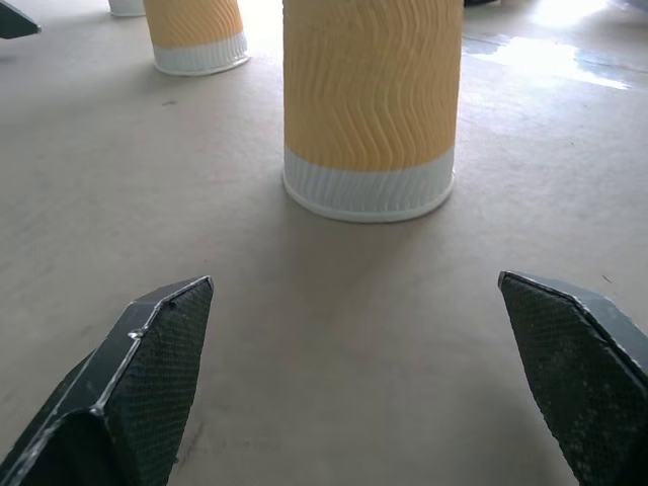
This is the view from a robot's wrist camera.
how far between pixel (184, 329) and pixel (91, 297)
Report lengths in mm.
Answer:
65mm
What's the distance to pixel (191, 33) from the camera position? Report lengths in mm.
Answer:
256mm
Can you tell how far pixel (184, 329) is from the camera? Report lengths in mm.
Answer:
84mm
Is pixel (491, 214) or is pixel (91, 297) the farther one from the camera?
Answer:
pixel (491, 214)
Depth to pixel (408, 341), please. Report lengths in mm.
Answer:
111mm
Give me the depth of pixel (533, 335). Report lengths in mm.
Answer:
86mm
